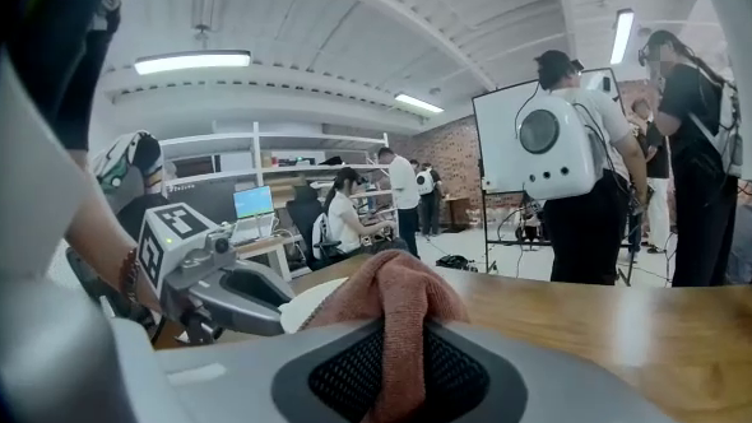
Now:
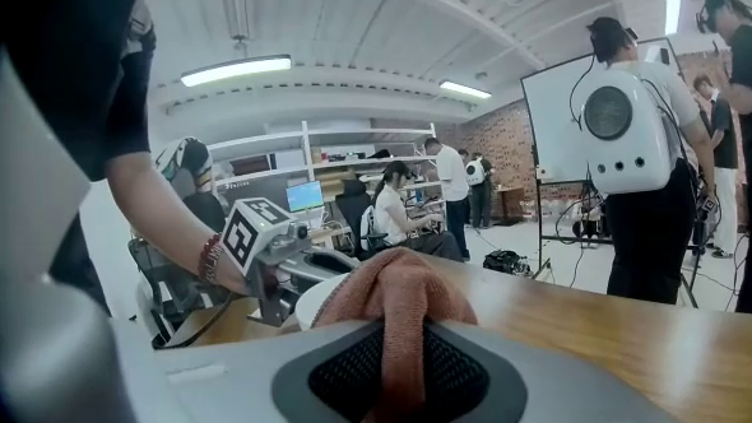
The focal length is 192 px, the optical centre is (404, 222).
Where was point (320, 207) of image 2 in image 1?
[270, 213]
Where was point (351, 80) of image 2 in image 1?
[307, 84]
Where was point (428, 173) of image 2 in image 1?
[380, 182]
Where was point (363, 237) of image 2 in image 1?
[316, 245]
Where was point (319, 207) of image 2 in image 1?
[269, 213]
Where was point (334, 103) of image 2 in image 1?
[288, 106]
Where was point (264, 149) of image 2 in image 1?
[210, 150]
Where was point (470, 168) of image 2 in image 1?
[420, 178]
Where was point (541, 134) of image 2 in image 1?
[487, 149]
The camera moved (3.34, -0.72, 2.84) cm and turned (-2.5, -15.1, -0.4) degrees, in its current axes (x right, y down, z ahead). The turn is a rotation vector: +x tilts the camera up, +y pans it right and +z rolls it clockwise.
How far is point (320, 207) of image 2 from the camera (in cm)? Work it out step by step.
Match in image 1: (270, 213)
Lens distortion: too large to triangulate
Depth by eye ≈ 160.9 cm
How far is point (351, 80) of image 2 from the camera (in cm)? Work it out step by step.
Match in image 1: (307, 84)
Lens distortion: too large to triangulate
Depth by eye ≈ 241.0 cm
